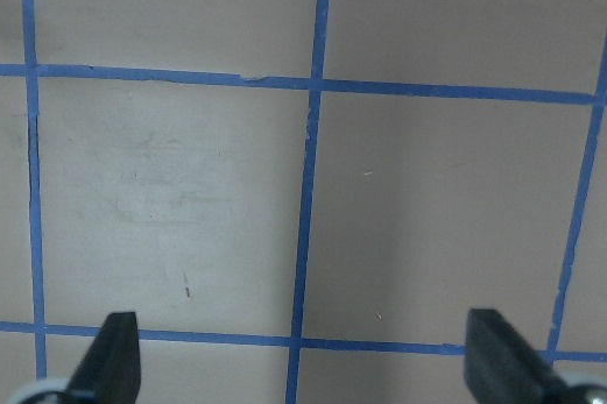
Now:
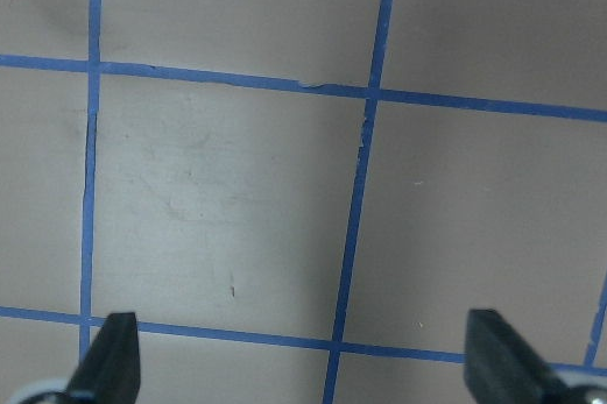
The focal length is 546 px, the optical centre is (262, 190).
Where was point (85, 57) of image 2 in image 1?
[21, 61]
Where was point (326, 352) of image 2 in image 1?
[286, 348]
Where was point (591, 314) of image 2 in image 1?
[551, 298]
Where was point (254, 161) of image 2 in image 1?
[200, 158]
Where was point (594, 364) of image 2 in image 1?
[558, 348]
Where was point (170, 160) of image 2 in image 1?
[115, 161]
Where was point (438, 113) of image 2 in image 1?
[384, 101]
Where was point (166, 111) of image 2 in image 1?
[107, 111]
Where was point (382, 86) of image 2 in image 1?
[325, 76]
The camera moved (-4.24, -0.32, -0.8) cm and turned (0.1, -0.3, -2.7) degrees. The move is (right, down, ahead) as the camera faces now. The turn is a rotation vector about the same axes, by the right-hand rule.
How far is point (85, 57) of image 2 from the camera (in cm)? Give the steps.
Match in image 1: (21, 61)
Lens distortion: small
With the camera's turn undone = (21, 61) rotated by (-0.1, 0.3, 2.7) degrees = (31, 51)
Parallax in x = 31 - 85 = -54 px
Pixels from centre = 31 - 262 = -231 px
Depth = (focal length * move right - pixels from centre * move ahead) / parallax = (546 * (-4.24) - (-231) * (-0.8)) / (-54) = (-2315.04 - 184.8) / (-54) = -2499.84 / (-54) = 46.3 cm
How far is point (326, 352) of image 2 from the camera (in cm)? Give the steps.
Match in image 1: (286, 348)
Lens distortion: small
With the camera's turn undone = (286, 348) rotated by (-0.1, 0.3, 2.7) degrees = (281, 350)
Parallax in x = 281 - 326 = -45 px
Pixels from centre = 281 - 262 = 19 px
Depth = (focal length * move right - pixels from centre * move ahead) / parallax = (546 * (-4.24) - 19 * (-0.8)) / (-45) = (-2315.04 - (-15.2)) / (-45) = -2299.84 / (-45) = 51.1 cm
